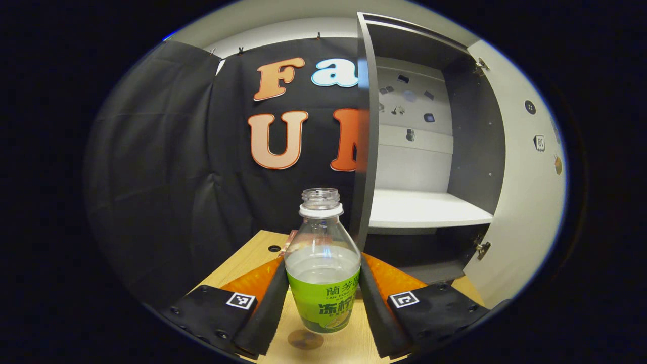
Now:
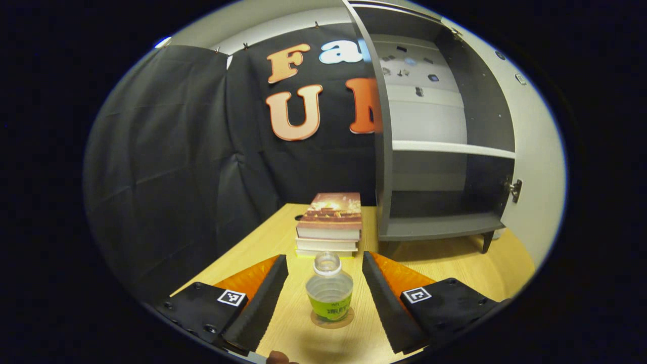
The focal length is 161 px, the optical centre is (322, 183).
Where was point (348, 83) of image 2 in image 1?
[336, 113]
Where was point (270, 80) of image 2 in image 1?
[255, 97]
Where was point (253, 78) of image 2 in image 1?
[239, 91]
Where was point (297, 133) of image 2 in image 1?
[276, 162]
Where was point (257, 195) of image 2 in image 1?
[231, 218]
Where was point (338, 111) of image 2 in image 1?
[321, 144]
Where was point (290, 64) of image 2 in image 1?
[279, 81]
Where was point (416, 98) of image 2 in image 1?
[405, 143]
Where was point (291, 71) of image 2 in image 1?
[279, 90]
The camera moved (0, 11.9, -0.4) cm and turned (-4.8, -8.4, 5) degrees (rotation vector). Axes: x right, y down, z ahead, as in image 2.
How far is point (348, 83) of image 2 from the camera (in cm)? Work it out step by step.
Match in image 1: (336, 113)
Lens distortion: too large to triangulate
Depth by eye ≈ 61.0 cm
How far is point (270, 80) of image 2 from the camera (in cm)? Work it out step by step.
Match in image 1: (255, 97)
Lens distortion: too large to triangulate
Depth by eye ≈ 71.8 cm
